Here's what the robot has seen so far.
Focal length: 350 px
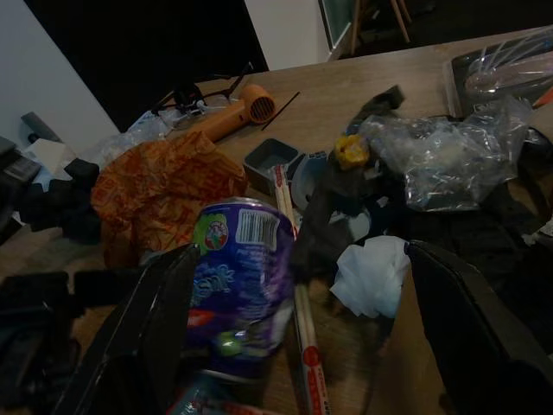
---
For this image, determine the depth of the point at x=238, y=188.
I'd say 306 millimeters.

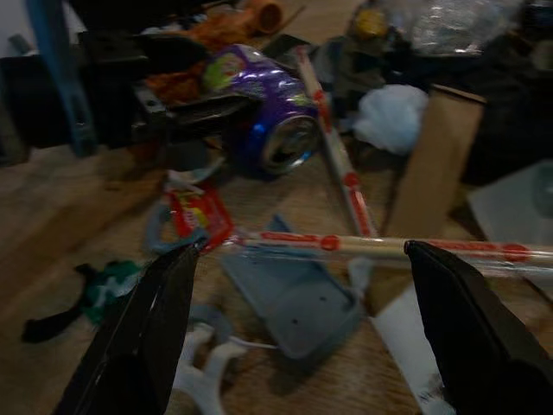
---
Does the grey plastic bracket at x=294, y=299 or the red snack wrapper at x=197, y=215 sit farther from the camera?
The red snack wrapper, by depth.

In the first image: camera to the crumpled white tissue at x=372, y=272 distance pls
It's 184 millimeters away.

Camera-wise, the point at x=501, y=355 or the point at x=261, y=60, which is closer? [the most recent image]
The point at x=501, y=355 is nearer.

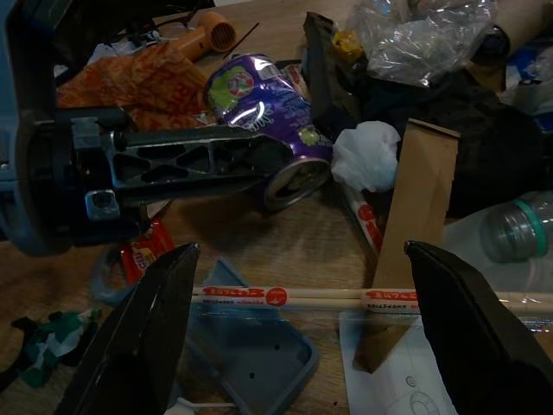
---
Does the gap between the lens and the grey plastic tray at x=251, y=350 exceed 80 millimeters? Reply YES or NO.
YES

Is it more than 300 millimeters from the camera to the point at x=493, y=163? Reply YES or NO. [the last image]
NO

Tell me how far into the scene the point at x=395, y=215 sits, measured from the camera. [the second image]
Maybe 187 millimeters.

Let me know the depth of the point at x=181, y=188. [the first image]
Around 293 millimeters.

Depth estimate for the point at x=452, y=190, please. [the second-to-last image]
178 millimeters.

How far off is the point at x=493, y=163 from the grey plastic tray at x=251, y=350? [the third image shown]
Straight line: 153 millimeters.

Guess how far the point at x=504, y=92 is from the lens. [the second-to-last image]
I'd say 191 millimeters.

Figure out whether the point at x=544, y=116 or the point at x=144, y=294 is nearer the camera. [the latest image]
The point at x=144, y=294 is nearer the lens.

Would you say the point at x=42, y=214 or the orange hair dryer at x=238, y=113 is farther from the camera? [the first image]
I think the orange hair dryer at x=238, y=113.

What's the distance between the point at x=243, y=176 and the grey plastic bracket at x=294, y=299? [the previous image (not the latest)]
~121 millimeters

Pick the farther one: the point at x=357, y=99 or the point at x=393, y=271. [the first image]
The more distant is the point at x=357, y=99.

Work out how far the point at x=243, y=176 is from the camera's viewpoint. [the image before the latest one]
Looks like 268 millimeters.

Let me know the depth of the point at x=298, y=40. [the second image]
Close to 341 millimeters.

